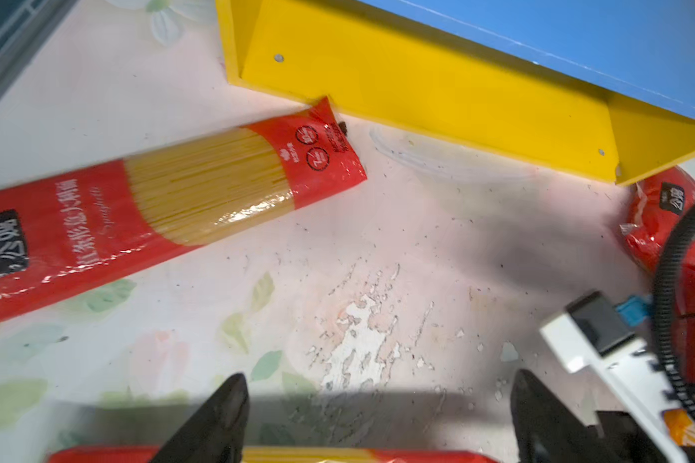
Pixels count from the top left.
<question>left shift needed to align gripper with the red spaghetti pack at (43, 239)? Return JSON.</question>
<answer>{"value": true}</answer>
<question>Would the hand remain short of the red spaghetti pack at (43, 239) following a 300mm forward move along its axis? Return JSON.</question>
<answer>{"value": false}</answer>
